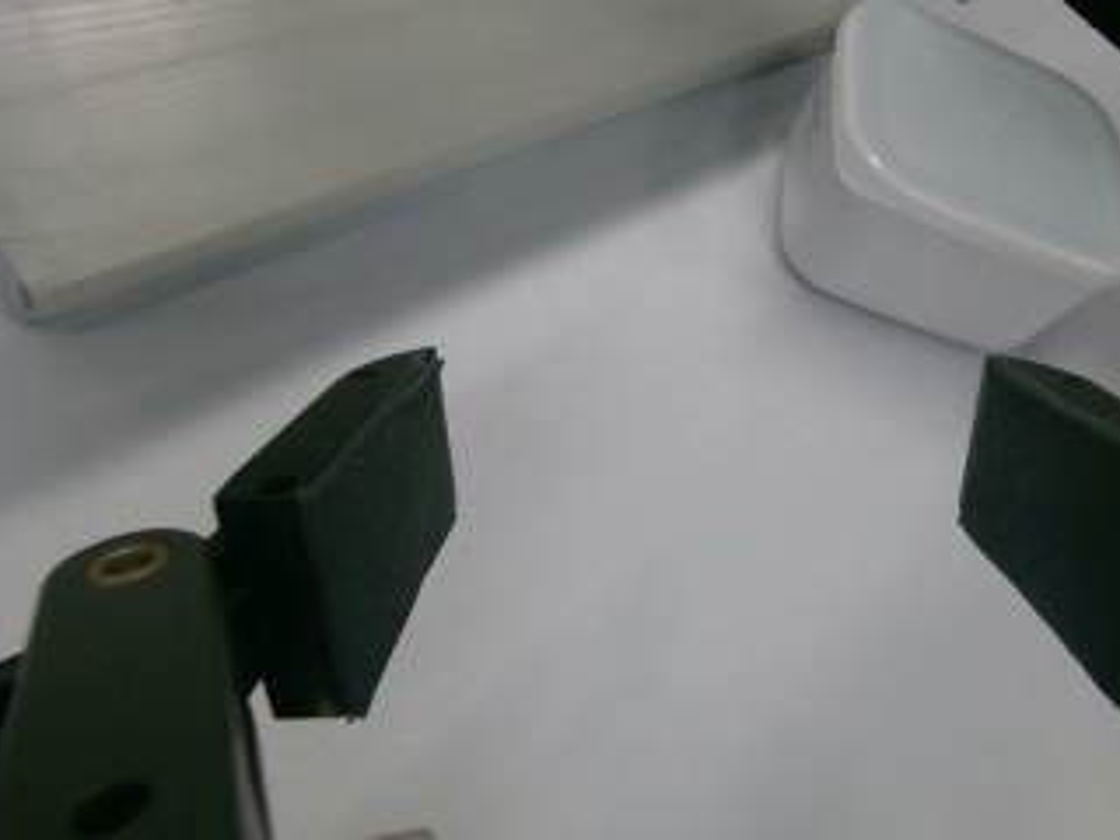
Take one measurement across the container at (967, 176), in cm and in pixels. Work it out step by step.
True span ≈ 12.1 cm
Opposite edges: (907, 325), (1025, 59)
Span in the image = √((1025 - 907)² + (325 - 59)²) = 291 px
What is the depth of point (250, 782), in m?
0.051
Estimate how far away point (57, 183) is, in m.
0.206
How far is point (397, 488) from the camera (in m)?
0.090
